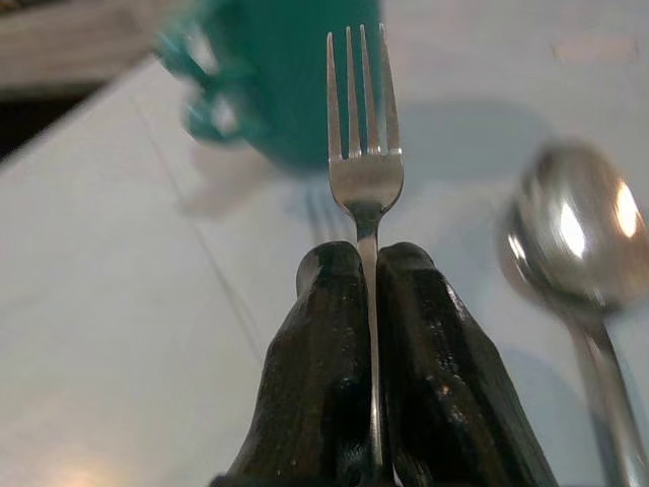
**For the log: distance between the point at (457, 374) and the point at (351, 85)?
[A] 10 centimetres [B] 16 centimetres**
A

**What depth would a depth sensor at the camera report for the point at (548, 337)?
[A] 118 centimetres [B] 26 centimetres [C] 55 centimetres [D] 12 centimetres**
D

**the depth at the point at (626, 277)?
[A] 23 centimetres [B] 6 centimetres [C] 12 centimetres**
C

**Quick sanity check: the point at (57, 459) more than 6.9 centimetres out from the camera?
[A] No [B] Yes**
B

